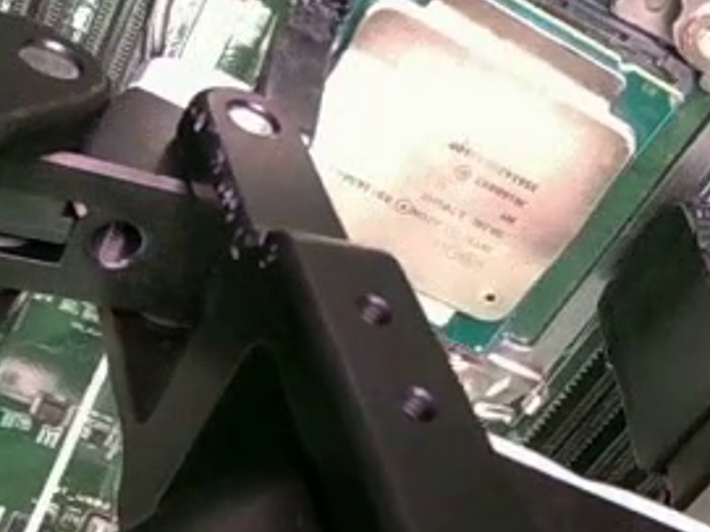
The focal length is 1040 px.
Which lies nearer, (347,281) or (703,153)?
(347,281)

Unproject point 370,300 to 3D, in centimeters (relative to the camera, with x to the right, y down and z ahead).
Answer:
(0.1, 0.3, 8.7)

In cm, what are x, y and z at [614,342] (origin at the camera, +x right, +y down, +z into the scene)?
(3.7, 1.1, 14.6)

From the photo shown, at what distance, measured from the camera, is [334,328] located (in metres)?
0.08

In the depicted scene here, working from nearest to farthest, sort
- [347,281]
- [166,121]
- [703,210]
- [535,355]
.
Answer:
[347,281]
[166,121]
[703,210]
[535,355]

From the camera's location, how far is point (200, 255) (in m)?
0.11

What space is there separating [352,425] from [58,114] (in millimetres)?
47

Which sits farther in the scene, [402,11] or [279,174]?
[402,11]

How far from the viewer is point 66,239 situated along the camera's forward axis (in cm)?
10.5

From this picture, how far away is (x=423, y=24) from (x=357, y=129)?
0.02 metres

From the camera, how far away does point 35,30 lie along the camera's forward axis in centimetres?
11.0

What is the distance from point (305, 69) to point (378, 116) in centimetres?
1.2

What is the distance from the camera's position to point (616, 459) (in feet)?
0.60

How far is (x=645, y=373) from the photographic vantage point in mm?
134

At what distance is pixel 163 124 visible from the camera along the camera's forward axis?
11.6 centimetres

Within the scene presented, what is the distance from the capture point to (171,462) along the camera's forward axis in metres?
0.10

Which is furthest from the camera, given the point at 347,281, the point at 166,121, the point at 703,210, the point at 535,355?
the point at 535,355

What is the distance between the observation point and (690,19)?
0.13m

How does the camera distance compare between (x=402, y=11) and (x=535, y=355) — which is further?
(x=535, y=355)

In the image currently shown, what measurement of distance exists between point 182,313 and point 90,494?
0.10 metres

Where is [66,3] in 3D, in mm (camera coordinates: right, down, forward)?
(-39, -35, 140)
